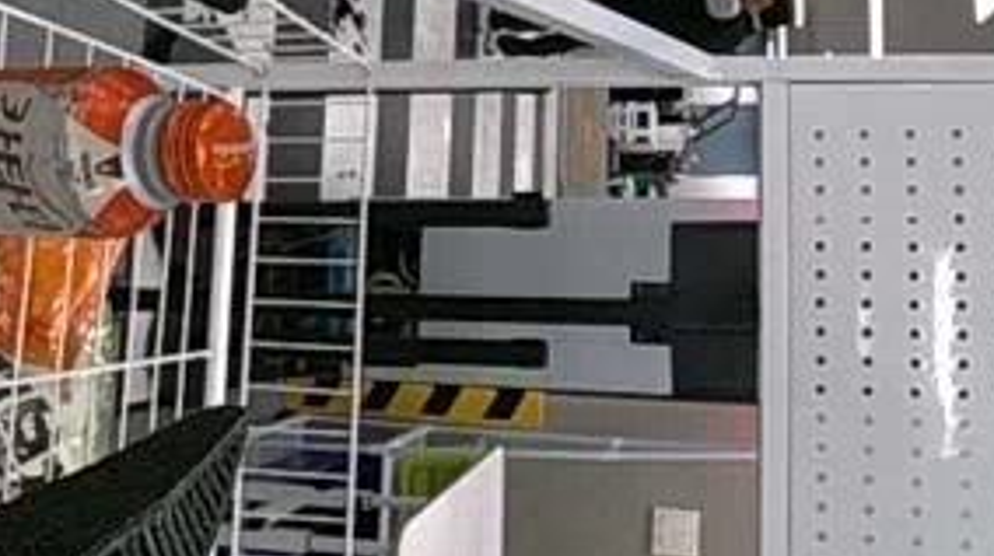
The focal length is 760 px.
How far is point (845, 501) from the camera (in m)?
0.411
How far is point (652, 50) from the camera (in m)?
0.395
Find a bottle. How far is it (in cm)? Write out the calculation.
Location: (64, 152)
Endpoints: (87, 71), (87, 236)
Span in the image = 236 - 71 = 165 px
Physical span: about 5.9 cm
Depth = focal length * physical span / span in the image = 760 * 5.9 / 165 = 27.2 cm
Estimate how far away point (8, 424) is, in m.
0.470
